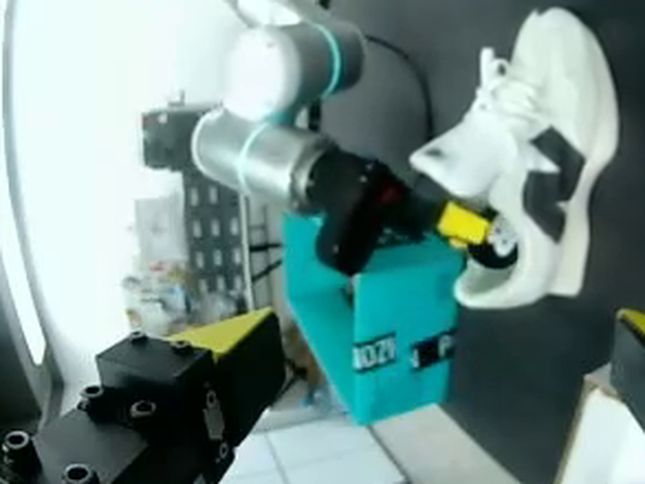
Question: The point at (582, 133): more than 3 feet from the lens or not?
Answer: no

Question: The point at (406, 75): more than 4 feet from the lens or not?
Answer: no

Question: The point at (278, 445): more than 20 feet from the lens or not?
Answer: no

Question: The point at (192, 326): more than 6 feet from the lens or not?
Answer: yes

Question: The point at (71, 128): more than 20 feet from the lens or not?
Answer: no

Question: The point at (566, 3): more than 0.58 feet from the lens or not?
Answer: yes

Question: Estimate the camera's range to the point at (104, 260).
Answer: around 10.9 feet

